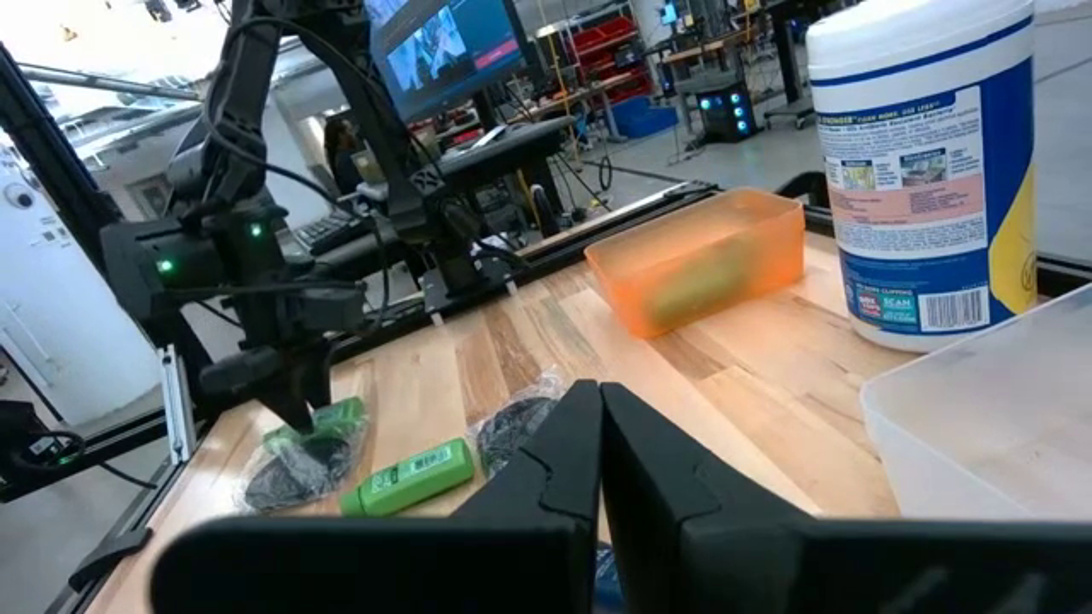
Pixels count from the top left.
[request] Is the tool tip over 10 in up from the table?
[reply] no
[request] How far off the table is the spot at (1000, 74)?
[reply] 6.5 in
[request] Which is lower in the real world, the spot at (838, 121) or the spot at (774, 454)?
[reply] the spot at (774, 454)
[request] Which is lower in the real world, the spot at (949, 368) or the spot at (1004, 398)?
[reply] the spot at (1004, 398)
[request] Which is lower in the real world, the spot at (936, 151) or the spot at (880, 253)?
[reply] the spot at (880, 253)
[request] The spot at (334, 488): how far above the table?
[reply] 0.0 in
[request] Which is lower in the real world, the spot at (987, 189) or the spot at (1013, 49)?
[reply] the spot at (987, 189)
